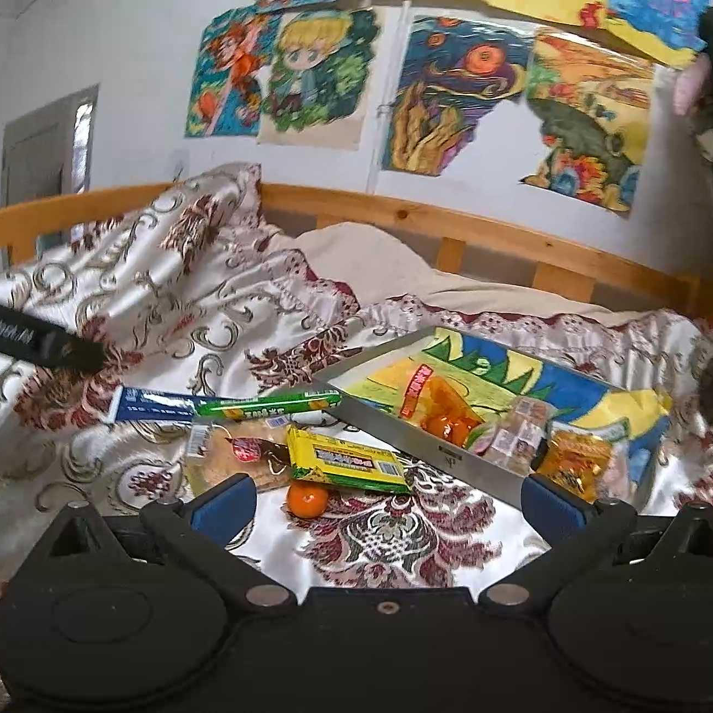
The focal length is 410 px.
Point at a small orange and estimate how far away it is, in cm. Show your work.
Position in the image: (307, 499)
Edges: (286, 494), (328, 506)
Size in pixels = sqrt((328 - 286)^2 + (506 - 494)^2) = 44 px
Actual size: about 3.5 cm
Distance = focal length * actual size / size in pixels = 410 * 3.5 / 44 = 32.6 cm
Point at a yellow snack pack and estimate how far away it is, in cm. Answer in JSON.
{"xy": [348, 459], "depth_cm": 32.2}
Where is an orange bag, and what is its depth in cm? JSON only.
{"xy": [439, 406], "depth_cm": 39.6}
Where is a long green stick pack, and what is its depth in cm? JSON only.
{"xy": [269, 409], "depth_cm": 37.2}
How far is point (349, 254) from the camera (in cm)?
72.2
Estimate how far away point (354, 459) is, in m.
0.328
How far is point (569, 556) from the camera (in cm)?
6.5
